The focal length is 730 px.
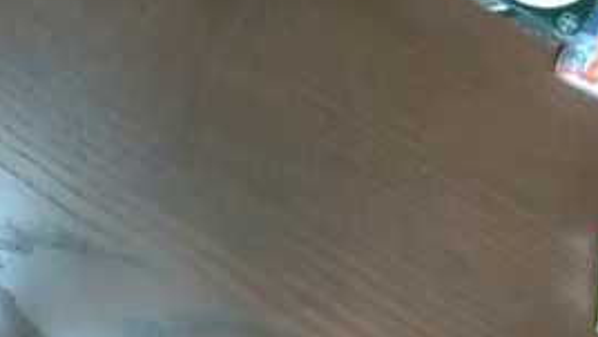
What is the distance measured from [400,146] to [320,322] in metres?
0.09

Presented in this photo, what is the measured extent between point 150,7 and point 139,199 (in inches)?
3.35

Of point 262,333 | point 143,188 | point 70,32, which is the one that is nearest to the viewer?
point 70,32

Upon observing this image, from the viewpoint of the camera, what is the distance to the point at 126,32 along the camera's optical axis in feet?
1.01

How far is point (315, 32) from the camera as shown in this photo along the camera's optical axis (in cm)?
32.6

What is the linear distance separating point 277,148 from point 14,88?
0.12 m

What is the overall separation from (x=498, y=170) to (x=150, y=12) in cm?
17.5

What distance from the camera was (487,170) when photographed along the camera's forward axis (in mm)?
356

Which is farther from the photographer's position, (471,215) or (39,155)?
(471,215)

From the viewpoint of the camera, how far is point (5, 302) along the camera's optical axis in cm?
31.9

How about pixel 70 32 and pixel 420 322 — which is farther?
pixel 420 322

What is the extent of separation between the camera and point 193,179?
32.7 cm

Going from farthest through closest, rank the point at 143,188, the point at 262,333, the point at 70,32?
the point at 262,333 > the point at 143,188 > the point at 70,32

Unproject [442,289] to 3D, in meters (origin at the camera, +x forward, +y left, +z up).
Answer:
(0.363, -0.067, -0.058)

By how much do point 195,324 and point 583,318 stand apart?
0.19 metres

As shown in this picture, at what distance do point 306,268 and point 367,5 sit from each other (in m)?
0.12

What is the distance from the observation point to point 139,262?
1.079 feet

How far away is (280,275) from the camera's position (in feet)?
1.13

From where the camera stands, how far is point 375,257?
353 mm

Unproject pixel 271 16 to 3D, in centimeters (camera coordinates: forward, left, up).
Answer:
(32.0, 1.3, 6.6)

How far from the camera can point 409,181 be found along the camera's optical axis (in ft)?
1.15

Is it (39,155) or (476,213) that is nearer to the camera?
(39,155)

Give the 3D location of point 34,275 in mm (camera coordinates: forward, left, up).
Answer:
(320, 122, -50)
